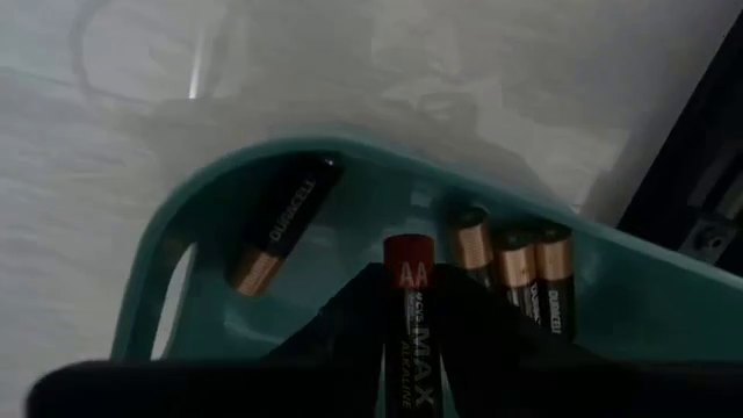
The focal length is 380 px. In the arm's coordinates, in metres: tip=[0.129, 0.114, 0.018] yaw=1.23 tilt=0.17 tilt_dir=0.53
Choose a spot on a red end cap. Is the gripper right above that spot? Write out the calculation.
Red end cap: pixel (409, 249)
Where the gripper would land: (410, 274)
Error right in the image ≈ -0.003 m
Error up in the image ≈ 0.015 m
Image right, in the arm's axes = (cos(yaw), sin(yaw)) = (cos(1.23), sin(1.23)) = (0.334, 0.942)
Image up, in the arm's axes = (-sin(yaw), cos(yaw)) = (-0.942, 0.334)
Move = error right × image right + error up × image up = -0.003 × (0.334, 0.942) + 0.015 × (-0.942, 0.334) = (-0.015, 0.002) m
Target = tip + move = (0.129, 0.114) + (-0.015, 0.002) = (0.114, 0.116) m
Length of the move = √((-0.015)² + 0.002²) = 0.015 m
Lined up (within 0.02 m)? 0.015 < 0.02, so yes
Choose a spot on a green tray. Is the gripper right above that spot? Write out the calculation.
Green tray: pixel (685, 329)
Where the gripper would land: (410, 274)
Error right in the image ≈ 0.085 m
Error up in the image ≈ -0.019 m
Image right, in the arm's axes = (cos(yaw), sin(yaw)) = (cos(1.23), sin(1.23)) = (0.334, 0.942)
Image up, in the arm's axes = (-sin(yaw), cos(yaw)) = (-0.942, 0.334)
Move = error right × image right + error up × image up = 0.085 × (0.334, 0.942) + (-0.019) × (-0.942, 0.334) = (0.046, 0.074) m
Target = tip + move = (0.129, 0.114) + (0.046, 0.074) = (0.175, 0.188) m
Length of the move = √(0.046² + 0.074²) = 0.087 m
Lined up (within 0.02 m)? 0.087 ≥ 0.02, so no
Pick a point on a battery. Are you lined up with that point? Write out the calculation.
Battery: pixel (555, 242)
Where the gripper would land: (410, 274)
Error right in the image ≈ 0.052 m
Error up in the image ≈ -0.001 m
Image right, in the arm's axes = (cos(yaw), sin(yaw)) = (cos(1.23), sin(1.23)) = (0.334, 0.942)
Image up, in the arm's axes = (-sin(yaw), cos(yaw)) = (-0.942, 0.334)
Move = error right × image right + error up × image up = 0.052 × (0.334, 0.942) + (-0.001) × (-0.942, 0.334) = (0.018, 0.049) m
Target = tip + move = (0.129, 0.114) + (0.018, 0.049) = (0.147, 0.163) m
Length of the move = √(0.018² + 0.049²) = 0.052 m
Lined up (within 0.02 m)? 0.052 ≥ 0.02, so no
